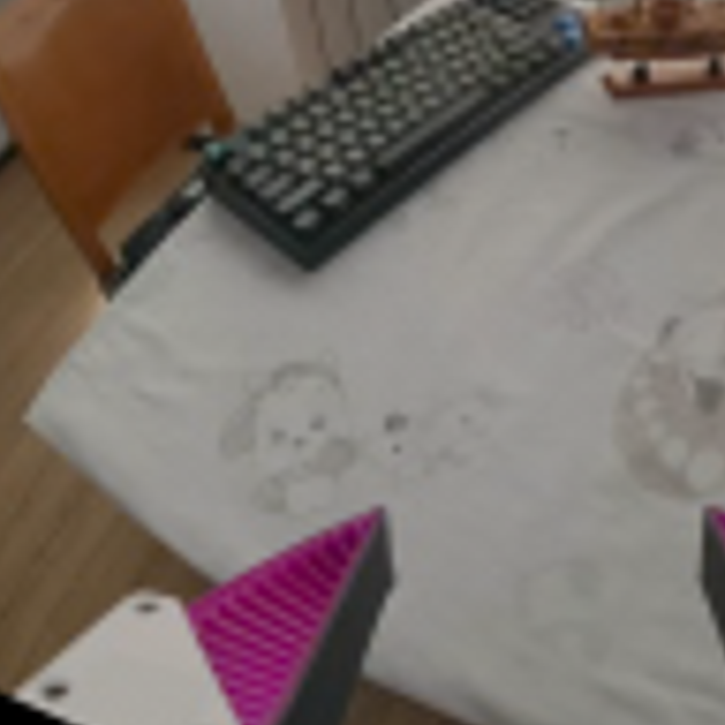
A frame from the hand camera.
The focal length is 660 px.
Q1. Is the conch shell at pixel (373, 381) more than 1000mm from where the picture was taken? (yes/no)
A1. can't see any conch shell

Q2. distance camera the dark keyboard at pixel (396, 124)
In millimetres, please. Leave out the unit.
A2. 441

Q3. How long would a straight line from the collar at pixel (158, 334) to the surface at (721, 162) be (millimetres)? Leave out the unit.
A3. not in frame

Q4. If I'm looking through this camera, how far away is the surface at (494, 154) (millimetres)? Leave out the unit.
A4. 455

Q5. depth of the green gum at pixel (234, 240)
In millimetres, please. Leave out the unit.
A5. no green gum visible

